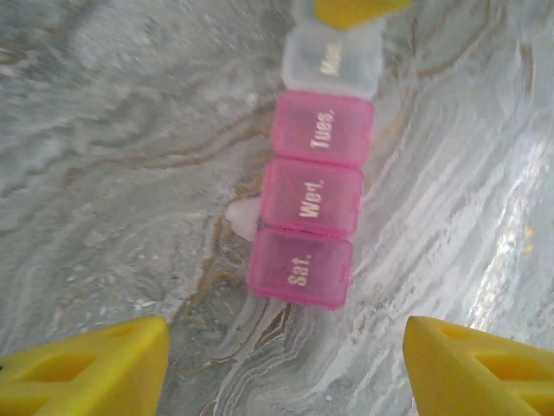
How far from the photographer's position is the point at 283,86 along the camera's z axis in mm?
165

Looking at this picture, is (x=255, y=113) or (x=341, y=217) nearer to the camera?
(x=341, y=217)

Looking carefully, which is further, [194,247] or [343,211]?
[194,247]

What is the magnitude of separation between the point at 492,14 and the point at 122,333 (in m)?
0.202

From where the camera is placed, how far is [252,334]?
0.155m

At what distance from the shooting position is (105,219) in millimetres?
165

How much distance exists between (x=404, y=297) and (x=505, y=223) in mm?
57

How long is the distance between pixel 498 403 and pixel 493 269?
0.372ft

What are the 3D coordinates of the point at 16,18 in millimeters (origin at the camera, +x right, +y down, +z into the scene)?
(-140, -101, 179)

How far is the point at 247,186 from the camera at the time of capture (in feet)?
0.531

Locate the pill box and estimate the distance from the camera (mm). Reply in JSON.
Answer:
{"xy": [312, 209], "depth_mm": 136}

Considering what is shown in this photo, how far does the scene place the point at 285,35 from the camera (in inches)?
6.59

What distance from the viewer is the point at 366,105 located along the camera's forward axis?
14.0 centimetres

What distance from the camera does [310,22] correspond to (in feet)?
0.471

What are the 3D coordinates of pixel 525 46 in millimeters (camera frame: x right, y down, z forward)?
(115, -76, 158)

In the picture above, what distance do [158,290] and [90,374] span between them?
10.1cm

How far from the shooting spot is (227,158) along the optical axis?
0.537ft

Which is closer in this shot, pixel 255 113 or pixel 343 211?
pixel 343 211
